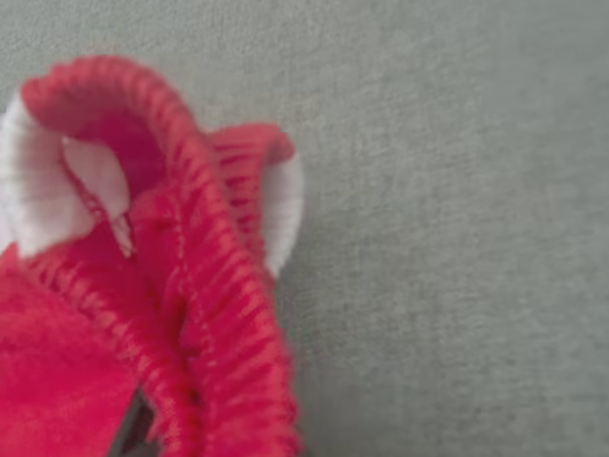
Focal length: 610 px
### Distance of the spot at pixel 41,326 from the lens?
Around 11.6 cm

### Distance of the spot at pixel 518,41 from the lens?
Around 12.2 cm

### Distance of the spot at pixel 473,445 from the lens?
Around 9.1 cm

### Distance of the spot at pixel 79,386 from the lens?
Around 12.0 cm

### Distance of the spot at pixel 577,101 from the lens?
Around 11.1 cm

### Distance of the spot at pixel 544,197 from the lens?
Around 10.4 cm

